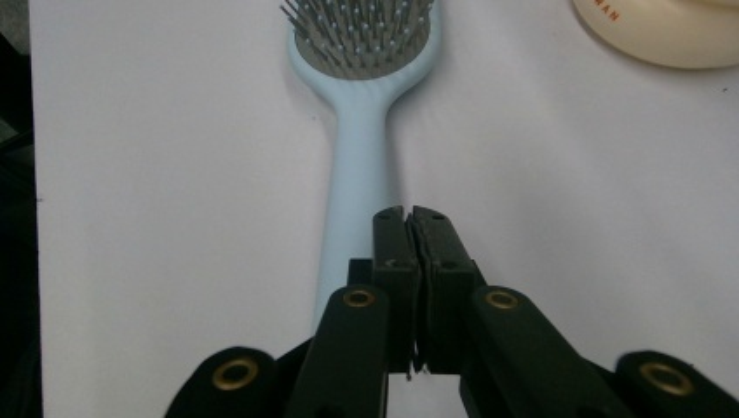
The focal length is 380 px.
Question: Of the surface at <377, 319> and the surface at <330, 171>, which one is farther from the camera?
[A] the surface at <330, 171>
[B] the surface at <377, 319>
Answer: [A] the surface at <330, 171>

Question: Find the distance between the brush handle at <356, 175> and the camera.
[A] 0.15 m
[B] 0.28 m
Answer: [A] 0.15 m

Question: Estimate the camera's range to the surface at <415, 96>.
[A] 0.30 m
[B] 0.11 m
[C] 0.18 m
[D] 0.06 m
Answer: [C] 0.18 m

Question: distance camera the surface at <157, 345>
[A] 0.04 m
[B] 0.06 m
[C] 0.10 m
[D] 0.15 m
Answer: [D] 0.15 m

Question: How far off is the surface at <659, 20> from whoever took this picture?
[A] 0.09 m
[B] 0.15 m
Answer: [B] 0.15 m

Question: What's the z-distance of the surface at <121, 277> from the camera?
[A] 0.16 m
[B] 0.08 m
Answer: [A] 0.16 m

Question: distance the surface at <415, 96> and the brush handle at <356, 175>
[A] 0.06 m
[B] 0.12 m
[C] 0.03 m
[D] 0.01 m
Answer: [A] 0.06 m

